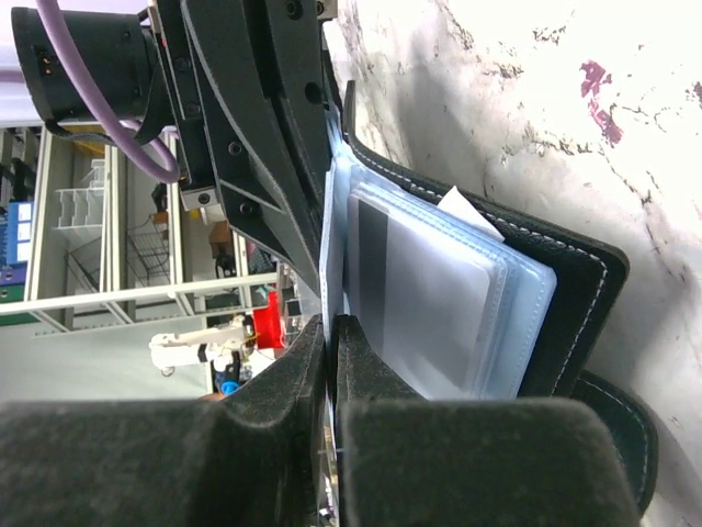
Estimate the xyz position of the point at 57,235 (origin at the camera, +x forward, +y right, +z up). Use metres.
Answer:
(2.255, -1.575, 0.165)

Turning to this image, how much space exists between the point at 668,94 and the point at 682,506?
0.317 ft

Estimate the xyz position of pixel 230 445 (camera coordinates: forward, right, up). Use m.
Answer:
(0.045, -0.013, -0.019)

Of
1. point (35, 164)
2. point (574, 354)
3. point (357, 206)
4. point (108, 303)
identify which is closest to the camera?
point (574, 354)

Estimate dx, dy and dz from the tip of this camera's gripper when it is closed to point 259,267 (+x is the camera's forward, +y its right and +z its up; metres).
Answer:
(2.047, -0.479, 0.016)

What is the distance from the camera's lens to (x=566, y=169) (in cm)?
12.7

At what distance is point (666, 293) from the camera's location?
0.330 feet

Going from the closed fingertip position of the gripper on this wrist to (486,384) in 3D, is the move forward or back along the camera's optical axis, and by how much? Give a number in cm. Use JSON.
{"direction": "back", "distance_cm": 3.0}

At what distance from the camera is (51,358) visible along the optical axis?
97.27 inches

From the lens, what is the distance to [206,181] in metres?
0.214

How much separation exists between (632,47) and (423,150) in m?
0.124

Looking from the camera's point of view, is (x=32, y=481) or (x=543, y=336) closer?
(x=32, y=481)

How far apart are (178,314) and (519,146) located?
2.671 metres

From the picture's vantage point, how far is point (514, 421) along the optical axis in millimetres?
32

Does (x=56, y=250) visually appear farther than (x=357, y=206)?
Yes

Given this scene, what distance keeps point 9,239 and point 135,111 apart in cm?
257.1

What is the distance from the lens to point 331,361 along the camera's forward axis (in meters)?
0.123

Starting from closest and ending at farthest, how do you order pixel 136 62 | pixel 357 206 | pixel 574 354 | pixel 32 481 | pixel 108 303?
pixel 32 481 < pixel 574 354 < pixel 357 206 < pixel 136 62 < pixel 108 303

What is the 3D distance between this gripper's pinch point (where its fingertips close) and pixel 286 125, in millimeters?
83

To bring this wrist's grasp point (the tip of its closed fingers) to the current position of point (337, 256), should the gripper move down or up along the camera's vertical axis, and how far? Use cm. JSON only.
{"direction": "up", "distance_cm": 2.3}

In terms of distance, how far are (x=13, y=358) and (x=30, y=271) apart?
0.720m

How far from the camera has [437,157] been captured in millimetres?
208

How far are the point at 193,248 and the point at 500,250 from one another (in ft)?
8.225

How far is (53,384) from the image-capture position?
246.5 cm

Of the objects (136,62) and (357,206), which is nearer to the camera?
(357,206)

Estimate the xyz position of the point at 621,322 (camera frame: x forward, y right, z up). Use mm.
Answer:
(114, 71, -15)

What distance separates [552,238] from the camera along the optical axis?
0.321ft
